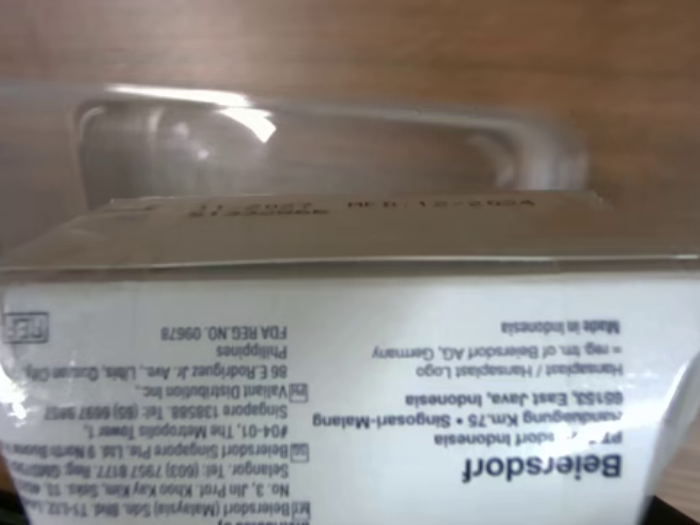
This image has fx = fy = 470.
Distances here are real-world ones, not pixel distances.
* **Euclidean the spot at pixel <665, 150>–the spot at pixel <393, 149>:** 0.14 metres
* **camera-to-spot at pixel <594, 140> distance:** 0.24 metres
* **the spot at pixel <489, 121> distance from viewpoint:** 0.25 metres
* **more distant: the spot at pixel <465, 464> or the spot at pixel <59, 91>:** the spot at pixel <59, 91>
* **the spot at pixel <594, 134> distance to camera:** 0.23 metres
